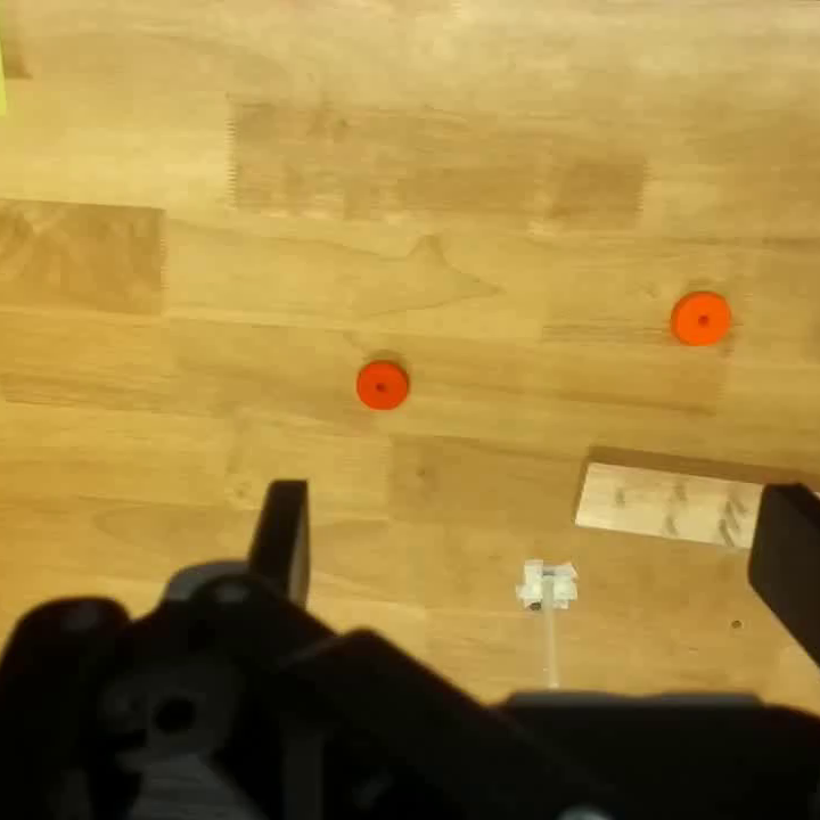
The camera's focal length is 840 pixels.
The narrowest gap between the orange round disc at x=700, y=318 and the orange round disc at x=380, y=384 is 184 millimetres.
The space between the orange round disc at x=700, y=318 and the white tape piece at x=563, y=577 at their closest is 198 millimetres.
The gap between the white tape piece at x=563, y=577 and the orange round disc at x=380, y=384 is 170 millimetres.
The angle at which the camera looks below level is 67°.
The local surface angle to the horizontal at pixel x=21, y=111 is 0°.
